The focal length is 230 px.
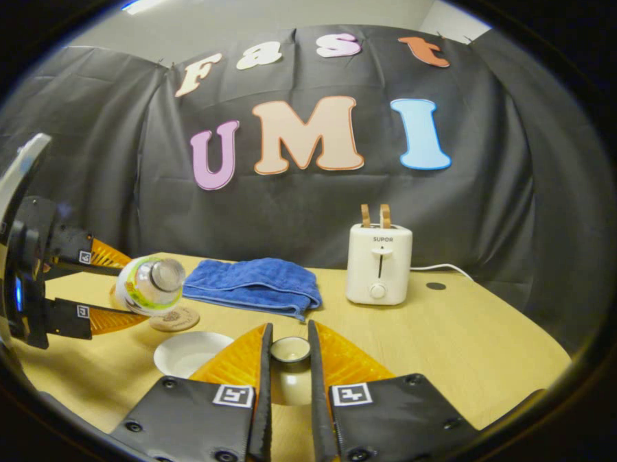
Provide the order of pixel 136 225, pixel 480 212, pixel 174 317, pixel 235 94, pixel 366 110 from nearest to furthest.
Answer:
pixel 174 317 → pixel 480 212 → pixel 366 110 → pixel 235 94 → pixel 136 225

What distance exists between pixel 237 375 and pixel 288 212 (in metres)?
0.747

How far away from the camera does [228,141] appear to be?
82.5 centimetres

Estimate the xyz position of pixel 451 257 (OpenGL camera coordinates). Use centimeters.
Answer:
(48.8, -9.6, -62.6)

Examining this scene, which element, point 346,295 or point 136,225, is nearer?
point 346,295

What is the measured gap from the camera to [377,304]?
1.405ft

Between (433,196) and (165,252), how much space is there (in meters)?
1.226

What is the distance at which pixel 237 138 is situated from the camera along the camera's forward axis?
2.679ft

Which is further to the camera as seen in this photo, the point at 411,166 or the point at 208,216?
the point at 208,216

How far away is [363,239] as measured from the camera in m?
0.429

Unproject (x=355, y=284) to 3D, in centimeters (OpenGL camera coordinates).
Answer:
(10.1, -12.6, -44.4)

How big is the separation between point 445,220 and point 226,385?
746 mm

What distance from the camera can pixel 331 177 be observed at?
2.454 ft

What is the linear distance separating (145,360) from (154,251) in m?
1.009

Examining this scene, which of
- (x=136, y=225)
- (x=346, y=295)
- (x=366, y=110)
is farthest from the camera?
(x=136, y=225)

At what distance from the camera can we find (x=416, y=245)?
2.186 feet

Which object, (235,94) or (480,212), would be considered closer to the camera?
(480,212)

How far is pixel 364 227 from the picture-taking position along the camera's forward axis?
51.4 cm

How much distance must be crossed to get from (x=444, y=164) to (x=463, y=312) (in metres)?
0.520

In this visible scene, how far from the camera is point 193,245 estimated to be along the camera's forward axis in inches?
36.66

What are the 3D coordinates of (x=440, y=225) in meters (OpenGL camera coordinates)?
(0.433, 0.022, -0.629)

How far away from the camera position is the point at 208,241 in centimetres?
90.8

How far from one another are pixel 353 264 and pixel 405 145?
1.711 feet
